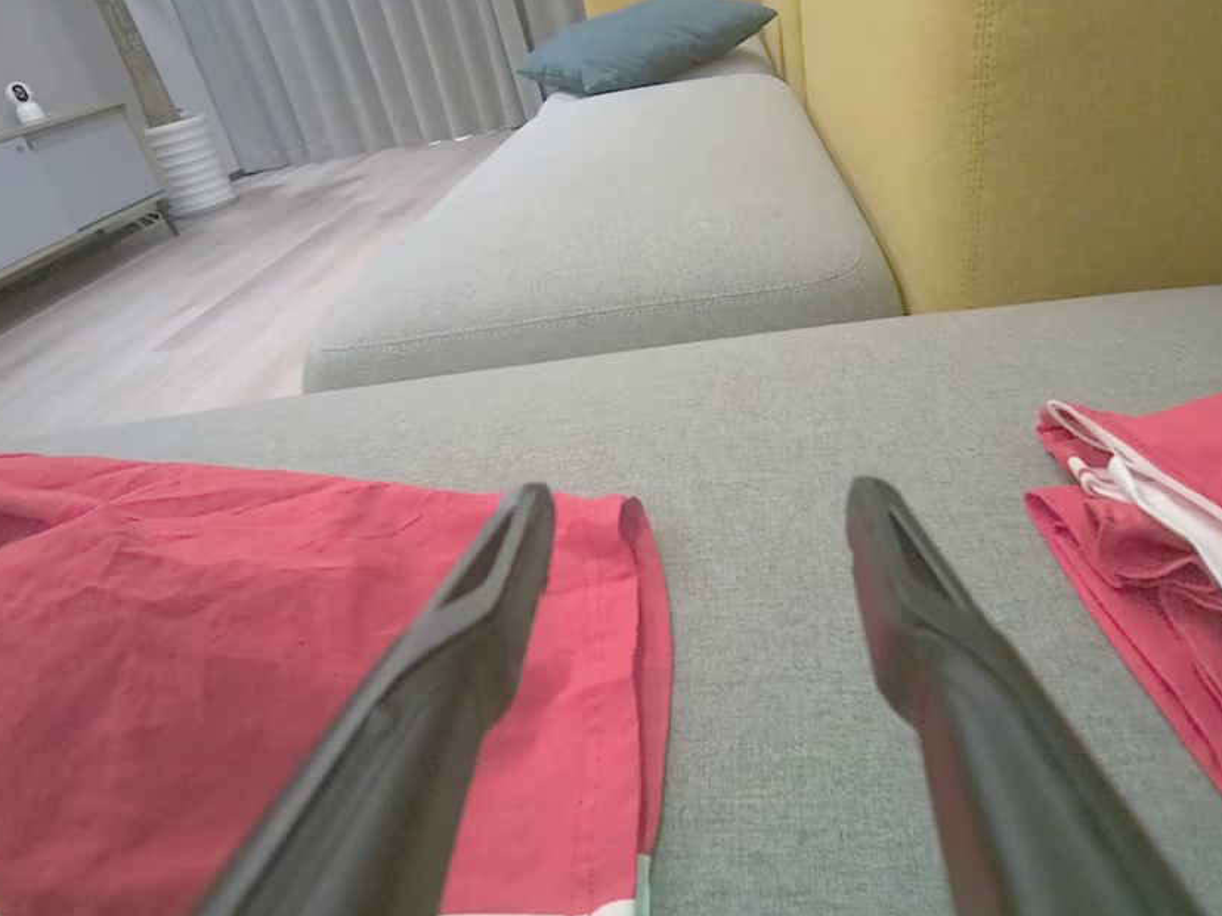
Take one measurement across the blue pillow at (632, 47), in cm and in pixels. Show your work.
Physical span ≈ 54.9 cm
Edges: (535, 81), (757, 4)
Span in the image = √((757 - 535)² + (81 - 4)²) = 235 px
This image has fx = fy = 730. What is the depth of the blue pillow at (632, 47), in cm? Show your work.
Distance = focal length · physical span / span in the image = 730 · 54.9 / 235 = 170.5 cm
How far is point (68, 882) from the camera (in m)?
0.167
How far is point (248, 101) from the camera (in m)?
3.619
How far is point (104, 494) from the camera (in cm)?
24.2
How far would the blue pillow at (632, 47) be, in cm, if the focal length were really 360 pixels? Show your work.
Distance = focal length · physical span / span in the image = 360 · 54.9 / 235 = 84.1 cm
